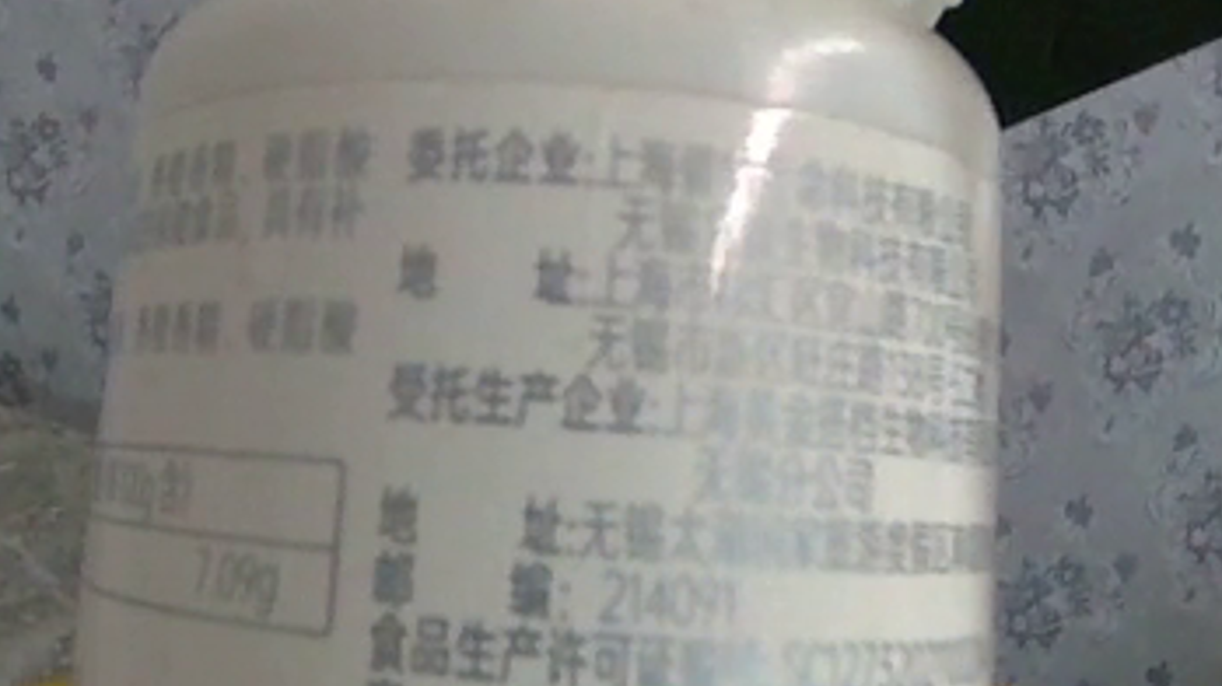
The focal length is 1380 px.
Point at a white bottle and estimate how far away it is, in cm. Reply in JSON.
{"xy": [547, 435], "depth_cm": 5.2}
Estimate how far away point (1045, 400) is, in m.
0.61
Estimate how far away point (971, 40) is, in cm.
14.1
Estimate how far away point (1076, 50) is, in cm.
13.5
